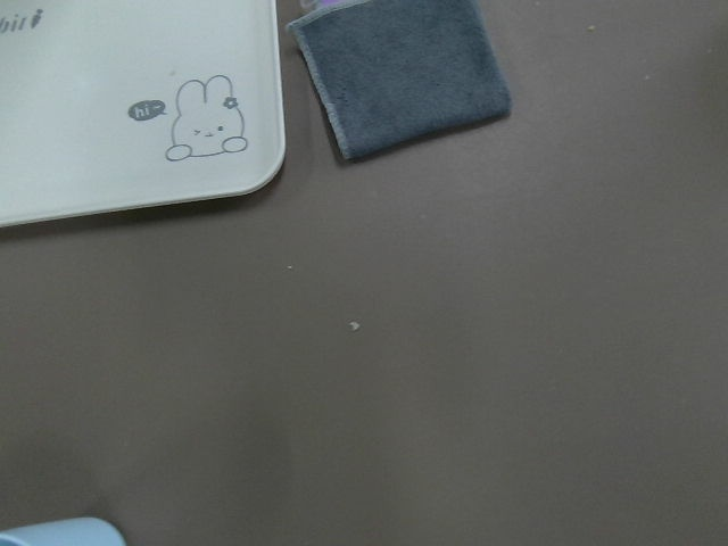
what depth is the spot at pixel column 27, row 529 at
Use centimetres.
27 centimetres
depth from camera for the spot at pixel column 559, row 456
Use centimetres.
31 centimetres
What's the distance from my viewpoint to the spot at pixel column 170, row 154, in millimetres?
376 millimetres
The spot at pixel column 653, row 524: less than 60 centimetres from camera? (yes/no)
Yes
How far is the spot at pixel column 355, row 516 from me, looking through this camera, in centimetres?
32 centimetres
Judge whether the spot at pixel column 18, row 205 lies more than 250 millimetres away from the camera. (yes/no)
Yes
